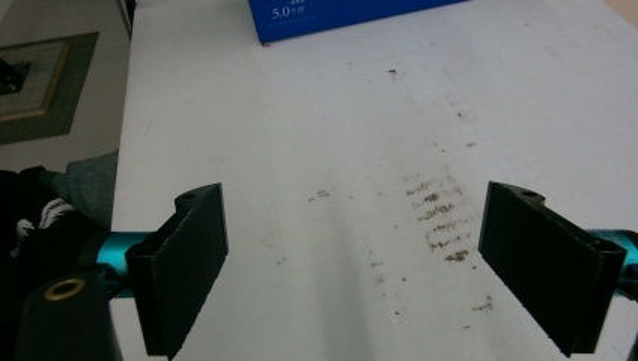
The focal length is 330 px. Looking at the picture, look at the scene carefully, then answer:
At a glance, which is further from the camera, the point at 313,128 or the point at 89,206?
the point at 89,206

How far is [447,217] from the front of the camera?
236mm

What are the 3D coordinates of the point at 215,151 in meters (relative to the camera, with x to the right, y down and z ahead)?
(-0.088, -0.025, 0.282)

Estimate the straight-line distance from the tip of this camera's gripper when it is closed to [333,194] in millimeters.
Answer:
140

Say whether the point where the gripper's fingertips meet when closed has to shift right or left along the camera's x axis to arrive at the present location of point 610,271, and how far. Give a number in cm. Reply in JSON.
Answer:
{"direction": "right", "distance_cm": 4.7}

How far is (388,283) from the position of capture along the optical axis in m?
0.215

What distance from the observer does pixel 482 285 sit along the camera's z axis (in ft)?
0.691

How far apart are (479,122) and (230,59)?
24.9cm

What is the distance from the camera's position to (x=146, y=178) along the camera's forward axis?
27.3 centimetres

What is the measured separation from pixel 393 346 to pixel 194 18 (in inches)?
15.53

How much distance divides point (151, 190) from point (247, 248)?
0.100 metres

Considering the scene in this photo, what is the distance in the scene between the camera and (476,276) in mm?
214

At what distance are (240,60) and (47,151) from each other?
4.120 ft

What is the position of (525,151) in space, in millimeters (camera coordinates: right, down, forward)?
(165, -23, 259)

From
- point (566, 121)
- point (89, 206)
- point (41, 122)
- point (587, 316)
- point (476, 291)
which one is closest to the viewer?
point (587, 316)

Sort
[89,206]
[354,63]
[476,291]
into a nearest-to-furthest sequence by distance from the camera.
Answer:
[476,291] → [354,63] → [89,206]

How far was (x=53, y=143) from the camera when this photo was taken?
1214 mm

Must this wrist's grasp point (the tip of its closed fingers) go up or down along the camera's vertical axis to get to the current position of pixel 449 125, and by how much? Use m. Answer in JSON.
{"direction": "up", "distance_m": 0.053}

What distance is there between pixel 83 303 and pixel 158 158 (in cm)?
25.1

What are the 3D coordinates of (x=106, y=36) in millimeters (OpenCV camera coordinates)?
(-1003, -677, 1533)

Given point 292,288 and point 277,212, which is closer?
point 292,288

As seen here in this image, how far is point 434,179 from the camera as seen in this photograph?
0.252m

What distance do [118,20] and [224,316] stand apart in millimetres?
1878

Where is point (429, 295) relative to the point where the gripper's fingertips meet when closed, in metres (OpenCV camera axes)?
(0.063, 0.068, 0.097)

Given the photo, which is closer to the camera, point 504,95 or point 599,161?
point 599,161

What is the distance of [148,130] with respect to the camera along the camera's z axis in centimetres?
30.0

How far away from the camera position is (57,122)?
1.265m
